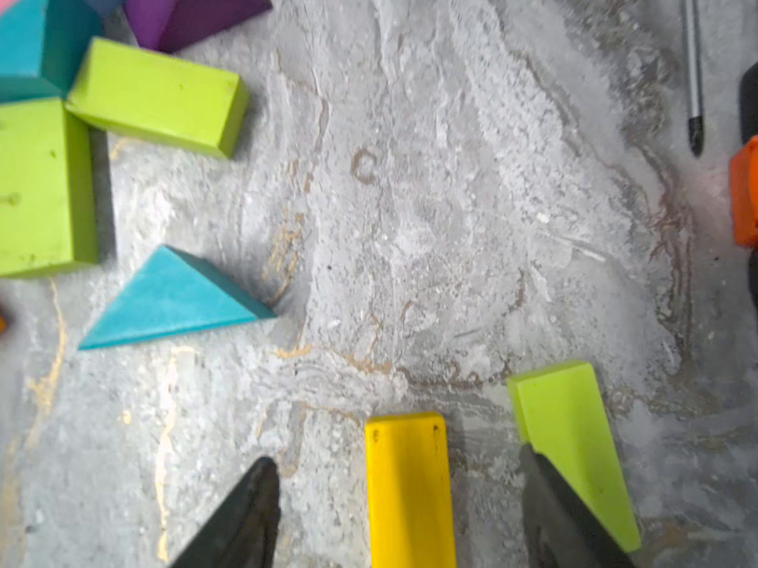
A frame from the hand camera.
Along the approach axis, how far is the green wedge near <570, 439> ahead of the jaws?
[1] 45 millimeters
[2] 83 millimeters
[1] 45 millimeters

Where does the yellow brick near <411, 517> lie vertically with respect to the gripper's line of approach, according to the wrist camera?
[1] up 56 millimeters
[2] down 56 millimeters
[2] down 56 millimeters

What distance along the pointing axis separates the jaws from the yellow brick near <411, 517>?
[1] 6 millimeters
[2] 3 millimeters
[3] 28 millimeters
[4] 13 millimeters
[3] 28 millimeters

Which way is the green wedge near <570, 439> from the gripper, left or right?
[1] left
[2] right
[2] right

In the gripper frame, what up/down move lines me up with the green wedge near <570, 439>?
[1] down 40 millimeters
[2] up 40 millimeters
[1] down 40 millimeters

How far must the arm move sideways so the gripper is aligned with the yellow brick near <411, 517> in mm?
right 2 millimeters

